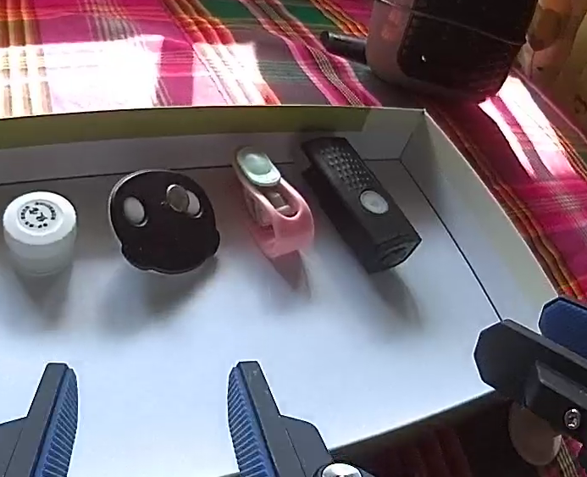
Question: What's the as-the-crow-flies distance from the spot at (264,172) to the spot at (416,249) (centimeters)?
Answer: I'd say 8.5 cm.

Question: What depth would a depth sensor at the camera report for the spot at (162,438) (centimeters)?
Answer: Depth: 15.3 cm.

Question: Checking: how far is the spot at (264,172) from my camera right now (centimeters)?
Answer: Around 21.5 cm.

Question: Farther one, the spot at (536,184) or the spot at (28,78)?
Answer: It's the spot at (536,184).

